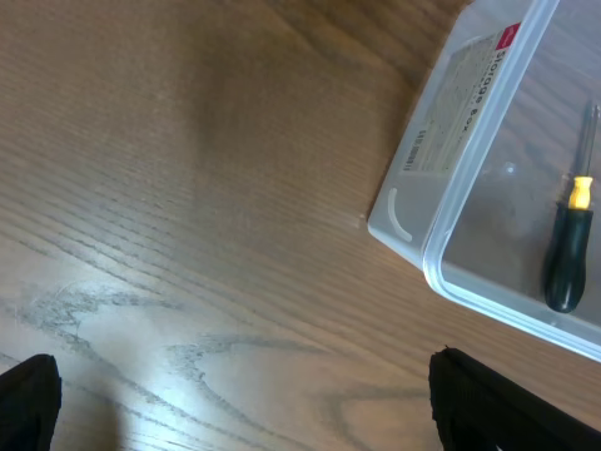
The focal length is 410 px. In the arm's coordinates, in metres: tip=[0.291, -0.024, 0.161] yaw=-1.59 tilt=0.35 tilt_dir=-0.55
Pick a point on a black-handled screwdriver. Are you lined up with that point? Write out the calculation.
Black-handled screwdriver: pixel (565, 261)
Where the gripper would land: (209, 236)
Error right in the picture ≈ 0.256 m
Error up in the picture ≈ -0.020 m
Picture right, in the arm's axes = (cos(yaw), sin(yaw)) = (cos(-1.59), sin(-1.59)) = (-0.019, -1.000)
Picture up, in the arm's axes = (-sin(yaw), cos(yaw)) = (1.000, -0.019)
Move = error right × picture right + error up × picture up = 0.256 × (-0.019, -1.000) + (-0.020) × (1.000, -0.019) = (-0.025, -0.256) m
Goal = tip + move = (0.291, -0.024) + (-0.025, -0.256) = (0.266, -0.280) m
Length of the move = √((-0.025)² + (-0.256)²) = 0.257 m
Lined up (within 0.02 m)? 0.257 ≥ 0.02, so no
